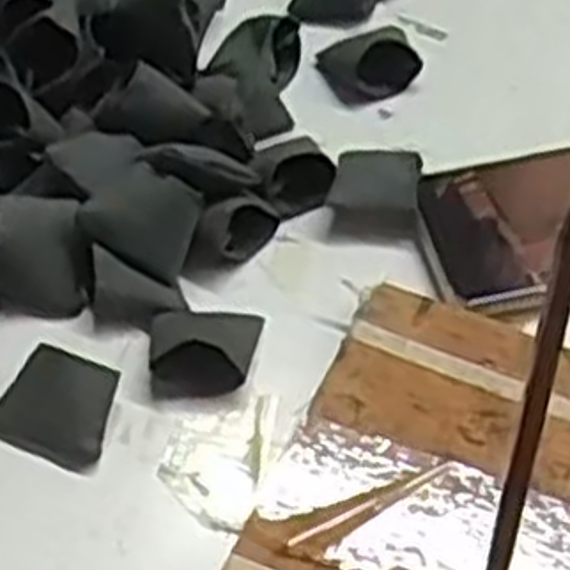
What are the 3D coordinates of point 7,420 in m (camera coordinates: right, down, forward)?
(-0.101, 0.050, 0.457)

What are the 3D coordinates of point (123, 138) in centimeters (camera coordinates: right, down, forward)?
(-6.5, -5.9, 51.4)

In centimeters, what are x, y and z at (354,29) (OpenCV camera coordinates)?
(3.3, -12.0, 60.1)

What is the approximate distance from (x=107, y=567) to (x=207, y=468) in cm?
5.2

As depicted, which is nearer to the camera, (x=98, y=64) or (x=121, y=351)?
(x=121, y=351)

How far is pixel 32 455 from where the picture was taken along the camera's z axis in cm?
45.3

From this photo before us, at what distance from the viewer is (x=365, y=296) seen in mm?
487

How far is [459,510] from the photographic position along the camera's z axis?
0.42 metres

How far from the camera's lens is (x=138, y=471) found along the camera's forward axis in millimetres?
450

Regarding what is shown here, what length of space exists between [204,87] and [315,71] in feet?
0.22

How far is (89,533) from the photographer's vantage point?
1.424 feet

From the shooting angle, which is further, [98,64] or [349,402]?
[98,64]

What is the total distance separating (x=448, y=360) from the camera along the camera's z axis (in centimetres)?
46.9

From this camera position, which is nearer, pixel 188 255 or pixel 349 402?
pixel 349 402

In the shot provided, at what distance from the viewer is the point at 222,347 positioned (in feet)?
1.53

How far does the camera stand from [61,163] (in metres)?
0.49

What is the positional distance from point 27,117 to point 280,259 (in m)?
0.12

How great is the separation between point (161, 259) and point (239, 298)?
0.04 metres

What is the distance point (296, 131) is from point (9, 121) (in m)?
0.12

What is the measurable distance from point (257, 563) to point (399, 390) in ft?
0.28

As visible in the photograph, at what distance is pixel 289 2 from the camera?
23.76 inches
